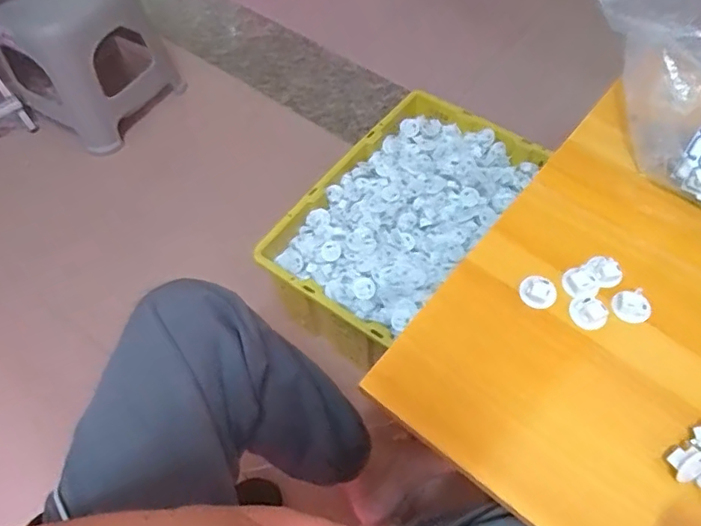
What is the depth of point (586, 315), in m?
0.480
